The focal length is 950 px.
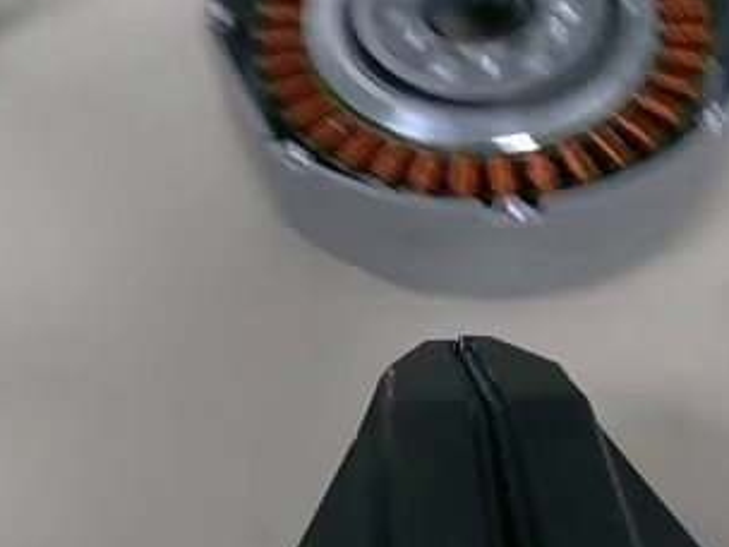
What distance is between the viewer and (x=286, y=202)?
16.4 centimetres

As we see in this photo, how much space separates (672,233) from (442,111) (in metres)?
0.046

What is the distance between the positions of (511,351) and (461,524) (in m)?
0.029

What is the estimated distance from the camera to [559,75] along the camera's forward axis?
0.500ft

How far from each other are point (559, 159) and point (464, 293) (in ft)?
0.092

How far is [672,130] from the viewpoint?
5.96 inches

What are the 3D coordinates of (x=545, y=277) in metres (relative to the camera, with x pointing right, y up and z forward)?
(0.029, -0.001, 0.157)

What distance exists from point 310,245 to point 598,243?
1.95 inches

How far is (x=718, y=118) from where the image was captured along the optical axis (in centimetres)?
14.9

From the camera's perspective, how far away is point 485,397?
80 millimetres

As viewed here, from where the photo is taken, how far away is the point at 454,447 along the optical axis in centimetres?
7.3

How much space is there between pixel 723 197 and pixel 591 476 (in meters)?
0.109

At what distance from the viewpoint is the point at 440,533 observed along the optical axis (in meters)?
0.065

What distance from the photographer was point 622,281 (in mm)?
159

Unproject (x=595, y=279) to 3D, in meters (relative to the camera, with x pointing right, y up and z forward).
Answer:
(0.038, -0.001, 0.158)

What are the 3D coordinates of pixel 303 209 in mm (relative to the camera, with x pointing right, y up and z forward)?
(-10, 10, 159)

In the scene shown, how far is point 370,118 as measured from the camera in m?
0.151

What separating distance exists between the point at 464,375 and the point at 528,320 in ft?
0.237
